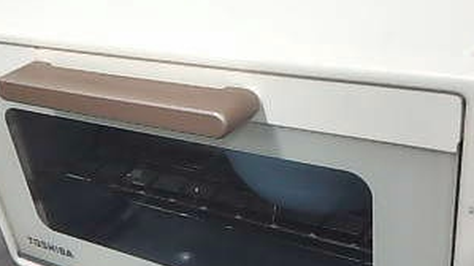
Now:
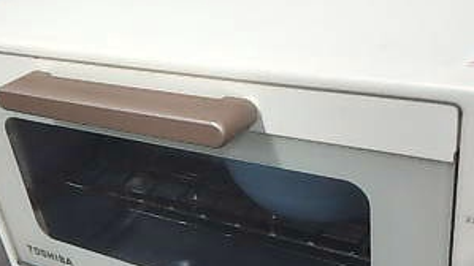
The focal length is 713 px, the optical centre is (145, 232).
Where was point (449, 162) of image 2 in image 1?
[452, 152]
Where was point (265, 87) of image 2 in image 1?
[267, 77]
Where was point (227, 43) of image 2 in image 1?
[228, 33]
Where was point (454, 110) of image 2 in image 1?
[457, 99]
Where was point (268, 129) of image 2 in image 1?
[270, 119]
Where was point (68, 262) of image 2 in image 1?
[69, 253]
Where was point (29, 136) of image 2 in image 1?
[29, 127]
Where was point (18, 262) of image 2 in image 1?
[18, 253]
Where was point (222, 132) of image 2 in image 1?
[224, 122]
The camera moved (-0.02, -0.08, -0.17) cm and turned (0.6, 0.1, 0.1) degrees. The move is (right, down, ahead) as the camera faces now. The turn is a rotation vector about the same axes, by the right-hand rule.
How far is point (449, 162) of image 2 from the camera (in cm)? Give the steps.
Same point in image 1: (452, 152)
Lens distortion: small
Without the rotation = (452, 152) rotated by (-0.6, -0.1, -0.1) degrees = (450, 159)
Disparity in y = 159 − 162 = -3 px, too small to triangulate
Estimated depth ≈ 25.8 cm
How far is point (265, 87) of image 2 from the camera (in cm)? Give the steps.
Same point in image 1: (267, 77)
Lens distortion: small
Without the rotation = (267, 77) rotated by (-0.6, -0.1, -0.1) degrees = (265, 85)
Disparity in y = 85 − 87 = -2 px, too small to triangulate
Estimated depth ≈ 28.9 cm
